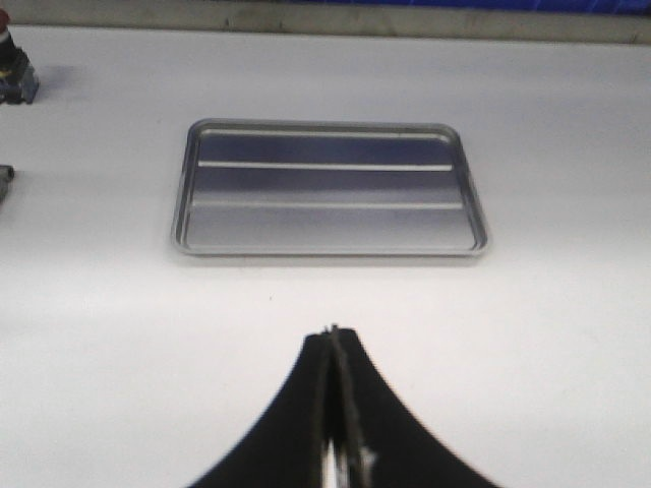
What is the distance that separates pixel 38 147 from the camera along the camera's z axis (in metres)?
0.419

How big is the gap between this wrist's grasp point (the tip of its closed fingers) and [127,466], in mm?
218

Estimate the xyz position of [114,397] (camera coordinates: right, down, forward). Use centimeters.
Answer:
(-12.3, 9.8, 30.0)

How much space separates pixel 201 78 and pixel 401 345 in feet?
1.053

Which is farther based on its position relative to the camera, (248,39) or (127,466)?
(248,39)

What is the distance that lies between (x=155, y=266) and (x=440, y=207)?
224 mm

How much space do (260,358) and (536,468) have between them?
174 millimetres

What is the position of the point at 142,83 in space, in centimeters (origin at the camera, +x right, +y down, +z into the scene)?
(-17.0, -14.0, 47.7)

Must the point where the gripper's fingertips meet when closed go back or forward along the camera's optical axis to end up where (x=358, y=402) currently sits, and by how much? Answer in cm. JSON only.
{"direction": "back", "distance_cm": 3.4}

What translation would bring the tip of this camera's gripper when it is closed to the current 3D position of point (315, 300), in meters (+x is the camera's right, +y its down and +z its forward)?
(-0.008, 0.015, 0.231)

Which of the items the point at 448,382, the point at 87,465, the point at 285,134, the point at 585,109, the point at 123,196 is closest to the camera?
the point at 87,465

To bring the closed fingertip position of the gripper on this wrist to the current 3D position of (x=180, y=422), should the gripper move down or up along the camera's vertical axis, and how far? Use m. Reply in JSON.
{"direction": "down", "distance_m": 0.078}

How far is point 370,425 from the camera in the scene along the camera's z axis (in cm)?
7.5

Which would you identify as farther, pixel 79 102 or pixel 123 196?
pixel 79 102

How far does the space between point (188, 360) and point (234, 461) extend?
0.263 meters

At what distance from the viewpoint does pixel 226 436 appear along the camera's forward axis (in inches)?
11.42

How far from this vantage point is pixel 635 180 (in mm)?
443

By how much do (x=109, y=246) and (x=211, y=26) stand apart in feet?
0.951

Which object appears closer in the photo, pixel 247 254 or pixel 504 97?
pixel 247 254

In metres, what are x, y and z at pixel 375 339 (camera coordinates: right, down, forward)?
(0.036, 0.071, 0.333)

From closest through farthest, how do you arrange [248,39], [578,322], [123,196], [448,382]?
[448,382]
[578,322]
[123,196]
[248,39]

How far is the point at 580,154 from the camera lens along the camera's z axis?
458 millimetres

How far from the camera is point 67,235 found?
368mm

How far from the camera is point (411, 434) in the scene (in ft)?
0.240

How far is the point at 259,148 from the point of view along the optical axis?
432 millimetres

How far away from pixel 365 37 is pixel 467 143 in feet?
0.608

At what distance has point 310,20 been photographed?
1.764ft
